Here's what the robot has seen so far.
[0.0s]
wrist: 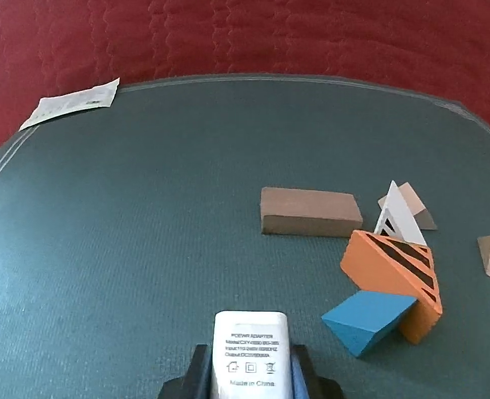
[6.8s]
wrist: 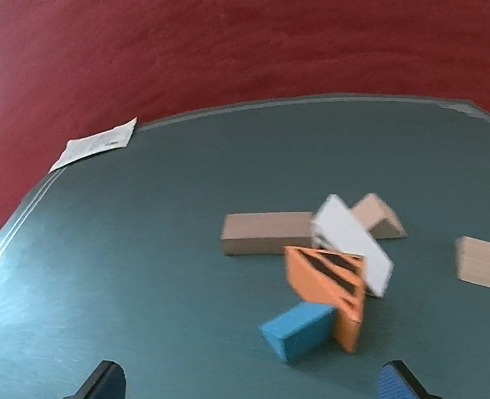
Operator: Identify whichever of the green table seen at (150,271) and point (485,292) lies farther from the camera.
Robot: green table seen at (150,271)
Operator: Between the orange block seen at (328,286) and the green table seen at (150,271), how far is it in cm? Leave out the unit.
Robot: 12.6
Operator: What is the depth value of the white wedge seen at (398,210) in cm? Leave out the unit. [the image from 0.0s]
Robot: 15.0
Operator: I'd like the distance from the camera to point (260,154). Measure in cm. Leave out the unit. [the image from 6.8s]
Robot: 33.4
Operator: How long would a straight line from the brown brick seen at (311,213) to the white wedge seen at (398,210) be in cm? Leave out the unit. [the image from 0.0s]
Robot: 5.1
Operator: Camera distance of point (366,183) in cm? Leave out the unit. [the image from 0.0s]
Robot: 23.7
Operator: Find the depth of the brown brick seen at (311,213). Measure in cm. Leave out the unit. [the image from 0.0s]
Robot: 17.9
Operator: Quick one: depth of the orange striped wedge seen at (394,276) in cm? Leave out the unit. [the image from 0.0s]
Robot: 12.9
